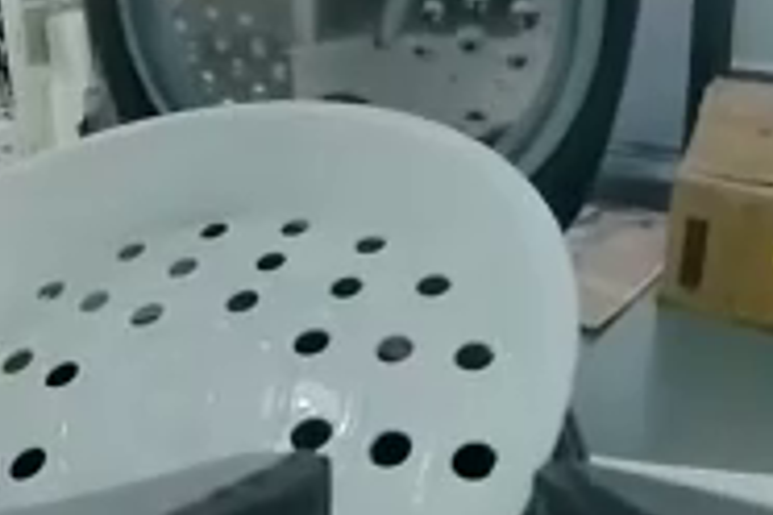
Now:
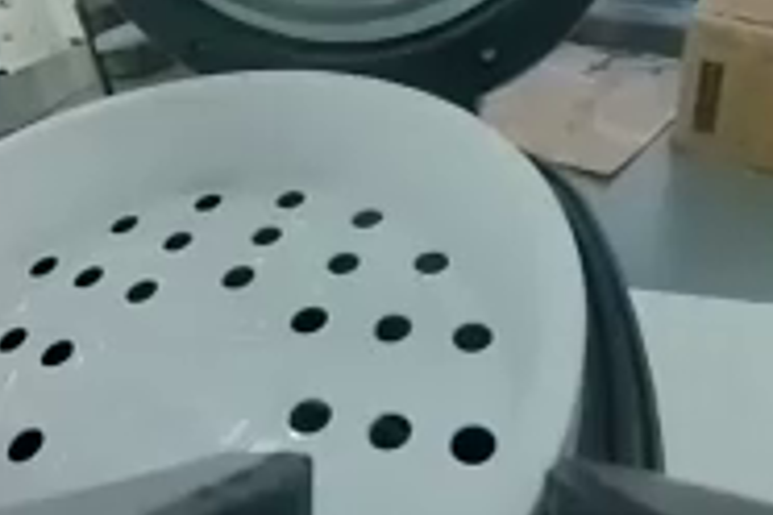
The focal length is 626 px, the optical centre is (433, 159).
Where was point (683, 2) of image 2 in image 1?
[670, 157]
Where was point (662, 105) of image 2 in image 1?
[650, 259]
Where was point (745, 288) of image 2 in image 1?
[732, 445]
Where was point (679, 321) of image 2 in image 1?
hidden
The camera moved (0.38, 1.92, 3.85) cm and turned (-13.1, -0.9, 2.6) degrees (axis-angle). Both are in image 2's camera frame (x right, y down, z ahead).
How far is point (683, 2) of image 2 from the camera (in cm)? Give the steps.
Same point in image 1: (670, 157)
Lens distortion: too large to triangulate
Depth ≈ 268.6 cm
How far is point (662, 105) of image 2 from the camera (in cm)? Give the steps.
Same point in image 1: (650, 259)
Lens distortion: too large to triangulate
Depth ≈ 235.0 cm
